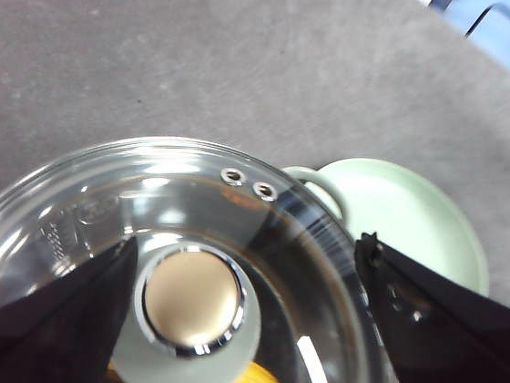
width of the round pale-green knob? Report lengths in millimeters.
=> Around 40 mm
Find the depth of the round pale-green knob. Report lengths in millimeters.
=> Around 171 mm
